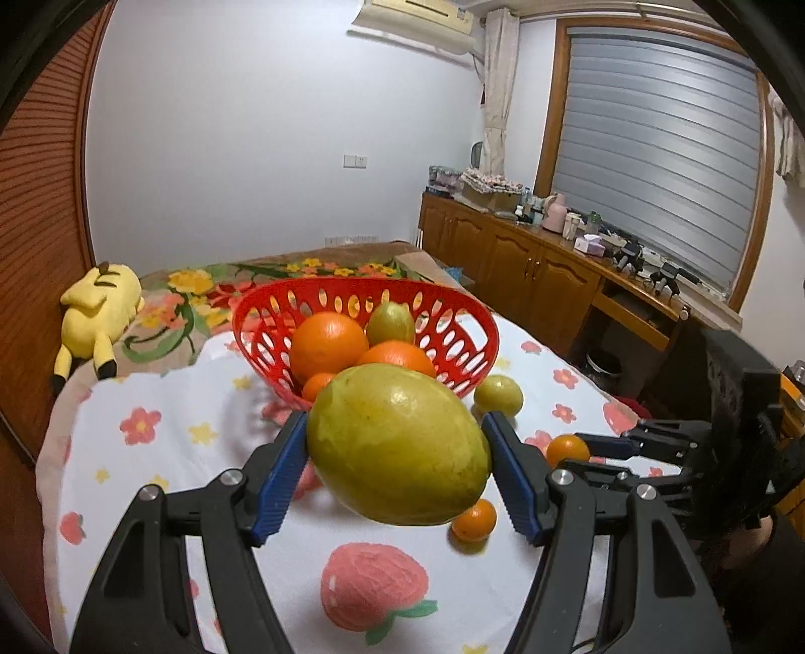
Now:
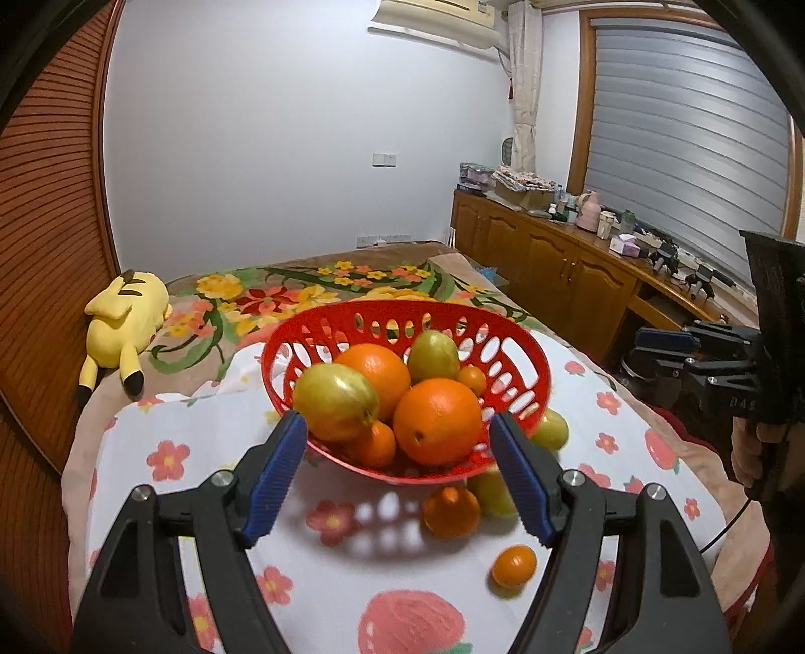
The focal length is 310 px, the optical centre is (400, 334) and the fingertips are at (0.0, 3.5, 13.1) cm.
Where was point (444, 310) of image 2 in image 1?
[402, 287]
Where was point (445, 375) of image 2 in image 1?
[400, 338]
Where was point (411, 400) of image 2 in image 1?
[366, 358]
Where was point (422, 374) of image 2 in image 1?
[380, 340]
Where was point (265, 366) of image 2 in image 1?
[235, 331]
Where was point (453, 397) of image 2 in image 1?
[406, 355]
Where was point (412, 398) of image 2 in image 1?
[367, 356]
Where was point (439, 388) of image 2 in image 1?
[394, 347]
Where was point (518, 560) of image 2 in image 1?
[477, 512]
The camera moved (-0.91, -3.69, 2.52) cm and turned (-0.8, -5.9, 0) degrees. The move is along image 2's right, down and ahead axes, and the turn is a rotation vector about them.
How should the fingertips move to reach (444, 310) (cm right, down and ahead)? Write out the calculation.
In image 1: (402, 287)
Lens distortion: small
With the camera's turn undone = (402, 287) rotated by (0.8, 5.9, 0) degrees = (434, 282)
Shift in y = 282 − 310 = -28 px
Pixels from centre = 282 − 334 = -52 px
Depth = (focal length × move down − pixels from centre × move ahead) ÷ shift = (310 × (-3.69) − (-52) × 2.52) ÷ (-28) = (-1143.9 − (-131.04)) ÷ (-28) = -1012.86 ÷ (-28) = 36.2 cm
Right of the camera = (x − centre x) × depth ÷ focal length = (444 − 400) × 36.2 ÷ 310 = 5.1 cm
Down from the camera = (y − centre y) × depth ÷ focal length = (310 − 334) × 36.2 ÷ 310 = -2.8 cm
Offset = (right, down, depth) − fingertips = (5.1, -2.8, 36.2) − (0.0, 3.5, 13.1) = (5.1, -6.3, 23.1) cm
Would closing now pinch that exact spot? no
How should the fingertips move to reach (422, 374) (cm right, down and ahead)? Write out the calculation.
In image 1: (380, 340)
Lens distortion: small
With the camera's turn undone = (380, 340) rotated by (0.8, 5.9, 0) degrees = (412, 336)
Shift in y = 336 − 374 = -38 px
Pixels from centre = 336 − 334 = 2 px
Depth = (focal length × move down − pixels from centre × move ahead) ÷ shift = (310 × (-3.69) − 2 × 2.52) ÷ (-38) = (-1143.9 − 5.04) ÷ (-38) = -1148.94 ÷ (-38) = 30.2 cm
Right of the camera = (x − centre x) × depth ÷ focal length = (422 − 400) × 30.2 ÷ 310 = 2.1 cm
Down from the camera = (y − centre y) × depth ÷ focal length = (374 − 334) × 30.2 ÷ 310 = 3.9 cm
Offset = (right, down, depth) − fingertips = (2.1, 3.9, 30.2) − (0.0, 3.5, 13.1) = (2.1, 0.4, 17.1) cm
Would closing now pinch that exact spot? no
